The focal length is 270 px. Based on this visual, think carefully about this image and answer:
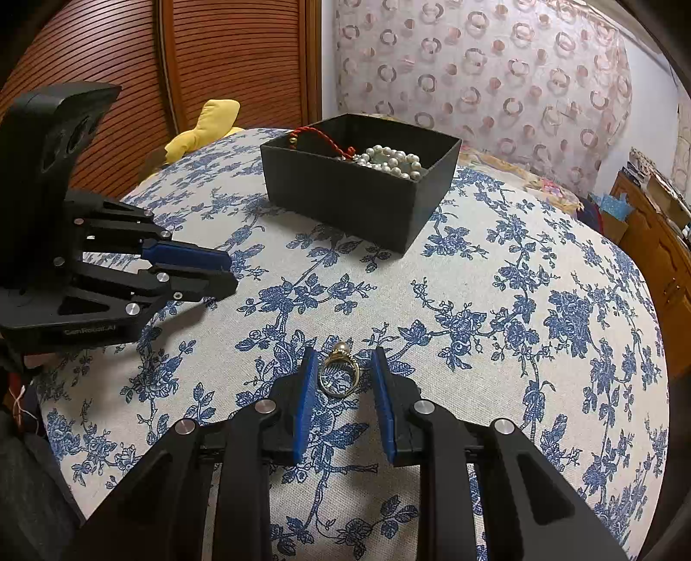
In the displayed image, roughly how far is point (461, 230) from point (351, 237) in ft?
0.301

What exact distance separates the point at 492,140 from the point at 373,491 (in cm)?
214.7

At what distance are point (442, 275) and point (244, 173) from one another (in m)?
0.242

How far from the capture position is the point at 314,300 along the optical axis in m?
0.156

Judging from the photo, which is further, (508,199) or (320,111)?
(320,111)

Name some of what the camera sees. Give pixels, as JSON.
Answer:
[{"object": "pearl ring", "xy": [339, 373]}]

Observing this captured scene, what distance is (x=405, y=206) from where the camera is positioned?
14.9 cm

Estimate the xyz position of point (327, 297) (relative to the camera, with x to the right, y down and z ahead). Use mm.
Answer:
(-10, 4, 157)

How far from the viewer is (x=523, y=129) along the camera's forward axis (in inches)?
51.30

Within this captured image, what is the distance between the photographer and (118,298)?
87 millimetres

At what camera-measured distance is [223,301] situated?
0.155 meters

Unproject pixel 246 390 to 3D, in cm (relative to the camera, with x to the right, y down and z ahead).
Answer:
(-4.8, 4.9, 11.9)

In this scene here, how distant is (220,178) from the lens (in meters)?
0.268

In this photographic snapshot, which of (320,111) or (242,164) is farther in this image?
(320,111)

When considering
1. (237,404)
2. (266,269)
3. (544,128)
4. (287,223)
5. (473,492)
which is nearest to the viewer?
(473,492)

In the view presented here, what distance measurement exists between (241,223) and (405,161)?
5.61 inches

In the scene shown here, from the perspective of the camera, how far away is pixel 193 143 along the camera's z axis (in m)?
0.509

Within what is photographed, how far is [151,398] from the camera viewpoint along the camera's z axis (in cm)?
11.1
